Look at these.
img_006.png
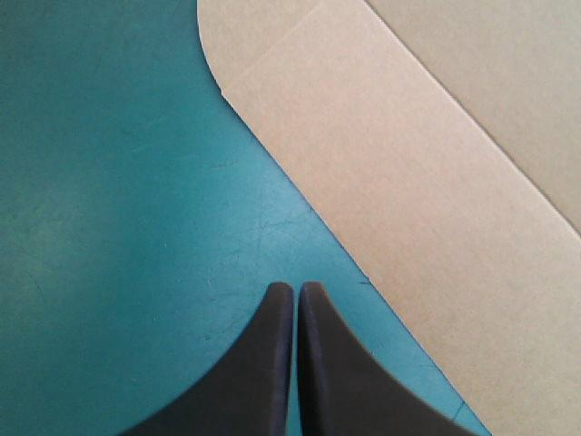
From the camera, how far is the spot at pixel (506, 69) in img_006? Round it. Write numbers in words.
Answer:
Eleven inches.
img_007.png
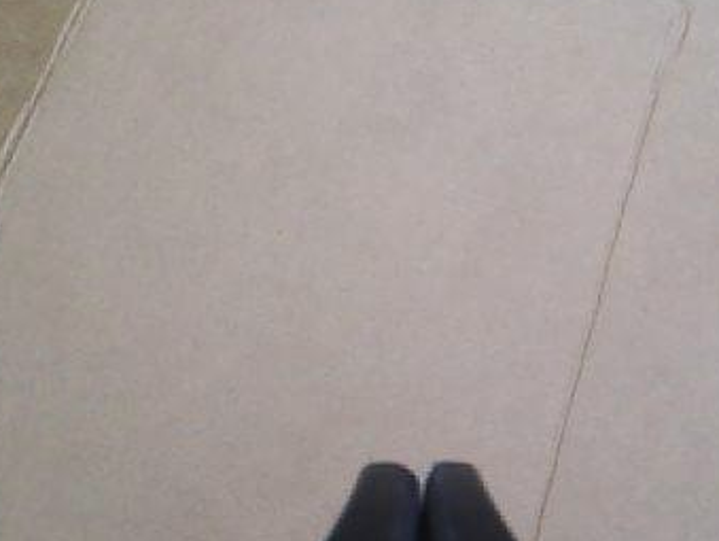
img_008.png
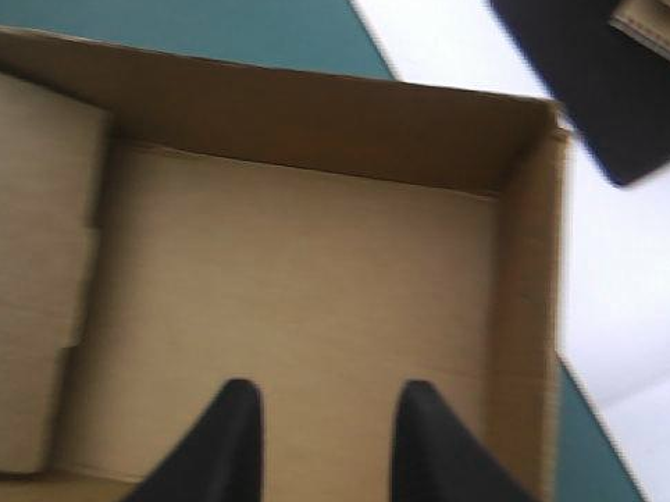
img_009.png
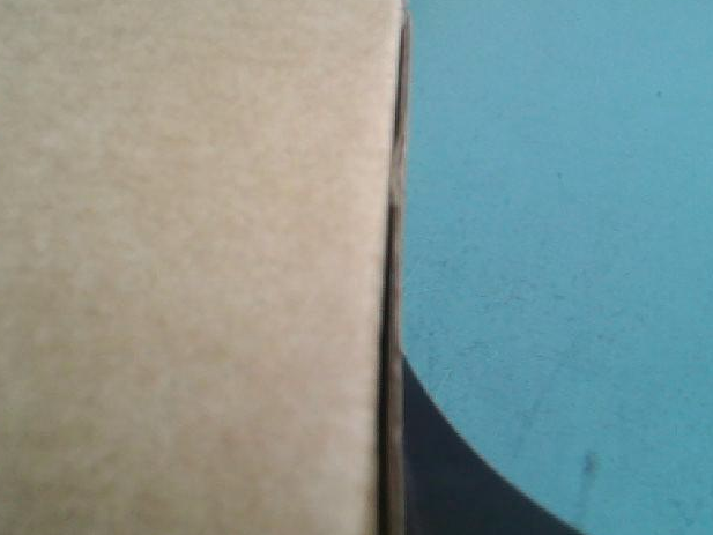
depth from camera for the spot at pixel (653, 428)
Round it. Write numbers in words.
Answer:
Eleven inches.
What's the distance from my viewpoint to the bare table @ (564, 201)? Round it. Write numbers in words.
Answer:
Twelve inches.
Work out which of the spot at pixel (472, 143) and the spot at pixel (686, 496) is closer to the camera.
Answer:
The spot at pixel (686, 496).
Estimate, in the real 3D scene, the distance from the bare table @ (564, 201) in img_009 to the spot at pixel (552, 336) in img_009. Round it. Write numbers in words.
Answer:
Three inches.
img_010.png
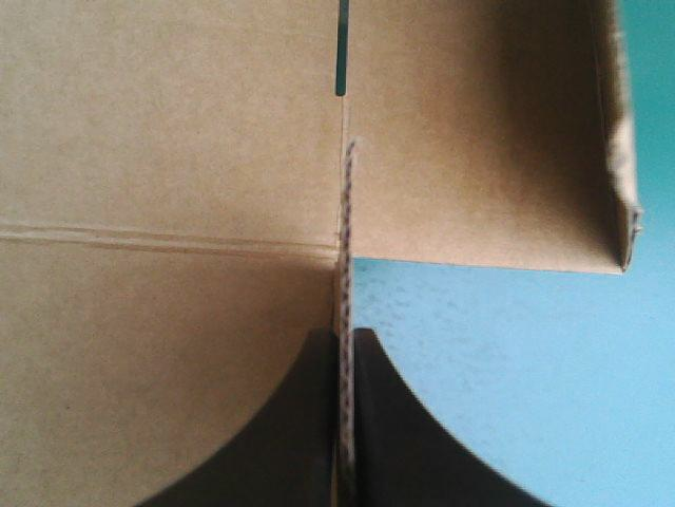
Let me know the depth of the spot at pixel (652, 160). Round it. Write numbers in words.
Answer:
Fourteen inches.
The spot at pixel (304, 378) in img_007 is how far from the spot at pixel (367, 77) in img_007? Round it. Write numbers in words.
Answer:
Four inches.
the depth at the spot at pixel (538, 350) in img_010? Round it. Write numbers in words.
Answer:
Twelve inches.
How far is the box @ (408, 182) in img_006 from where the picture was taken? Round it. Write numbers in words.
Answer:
Ten inches.
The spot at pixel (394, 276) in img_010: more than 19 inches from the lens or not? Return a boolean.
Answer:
False
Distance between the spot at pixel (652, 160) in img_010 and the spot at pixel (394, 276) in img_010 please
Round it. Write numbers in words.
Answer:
Eight inches.
